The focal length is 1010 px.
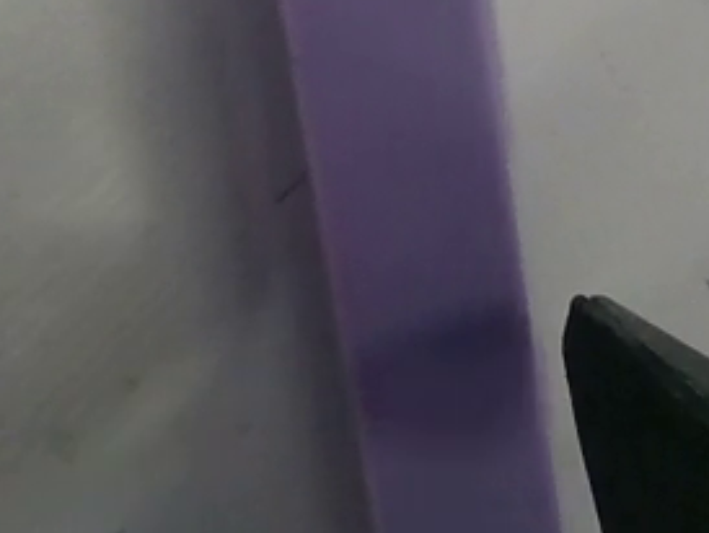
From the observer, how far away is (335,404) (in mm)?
207

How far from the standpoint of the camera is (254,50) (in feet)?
0.609

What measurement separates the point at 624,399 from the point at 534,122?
118 millimetres

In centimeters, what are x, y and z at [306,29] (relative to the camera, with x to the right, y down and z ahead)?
(-0.7, -3.6, 14.9)

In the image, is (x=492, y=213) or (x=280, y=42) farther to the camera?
(x=280, y=42)

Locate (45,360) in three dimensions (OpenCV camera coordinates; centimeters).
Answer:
(-5.1, 1.5, 16.9)

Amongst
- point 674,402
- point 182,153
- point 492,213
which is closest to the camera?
point 674,402

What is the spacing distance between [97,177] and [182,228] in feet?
0.062

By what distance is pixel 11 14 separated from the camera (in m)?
0.157

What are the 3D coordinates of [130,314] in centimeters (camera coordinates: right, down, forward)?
(-3.9, 0.8, 17.7)

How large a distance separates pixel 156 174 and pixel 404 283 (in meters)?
0.049

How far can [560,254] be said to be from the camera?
0.243m

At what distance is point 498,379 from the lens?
16.6 cm

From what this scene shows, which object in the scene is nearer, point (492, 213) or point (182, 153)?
point (492, 213)

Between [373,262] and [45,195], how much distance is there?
0.181ft

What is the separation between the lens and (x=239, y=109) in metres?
0.185

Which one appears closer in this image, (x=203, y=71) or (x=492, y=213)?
(x=492, y=213)

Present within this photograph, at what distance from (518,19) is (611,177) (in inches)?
1.97

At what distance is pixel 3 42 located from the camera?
15.7 cm

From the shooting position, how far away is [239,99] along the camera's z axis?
18.5cm

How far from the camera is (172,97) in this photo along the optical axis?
0.579 ft

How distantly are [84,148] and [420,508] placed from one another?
0.272 ft

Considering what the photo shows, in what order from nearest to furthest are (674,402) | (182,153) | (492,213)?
(674,402) → (492,213) → (182,153)
